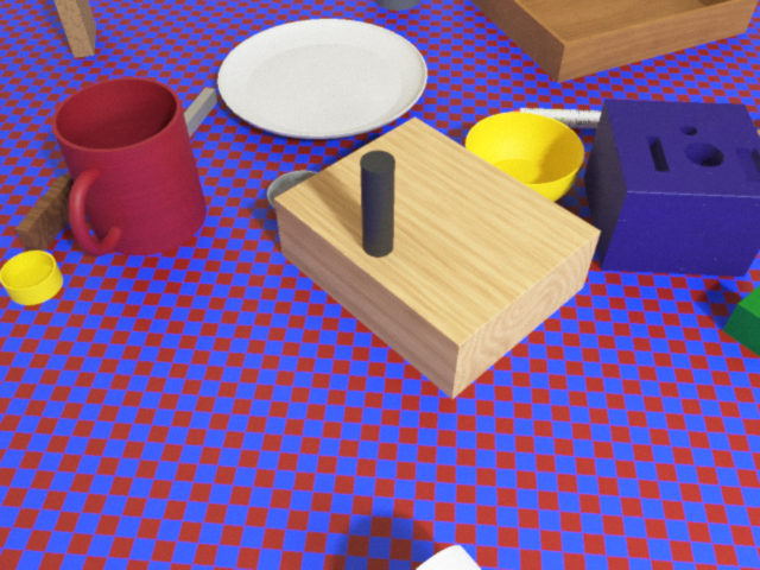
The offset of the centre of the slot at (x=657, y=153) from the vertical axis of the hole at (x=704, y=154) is 0.031 m.
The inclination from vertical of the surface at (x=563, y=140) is 8 deg.
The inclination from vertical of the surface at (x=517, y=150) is 39 deg.
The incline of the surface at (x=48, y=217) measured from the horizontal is 89 deg.
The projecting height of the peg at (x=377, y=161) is 0.069 m.
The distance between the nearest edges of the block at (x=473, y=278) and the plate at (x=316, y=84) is 0.050 m.
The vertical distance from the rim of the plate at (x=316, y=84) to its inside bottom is 0.014 m.
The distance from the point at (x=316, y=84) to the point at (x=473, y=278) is 0.316 m.
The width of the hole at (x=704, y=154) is 0.027 m.
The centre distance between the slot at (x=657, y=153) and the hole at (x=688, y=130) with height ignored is 0.038 m.
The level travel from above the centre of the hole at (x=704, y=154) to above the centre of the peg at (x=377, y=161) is 0.233 m.
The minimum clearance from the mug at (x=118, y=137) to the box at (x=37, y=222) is 0.015 m.
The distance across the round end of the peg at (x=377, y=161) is 0.020 m.
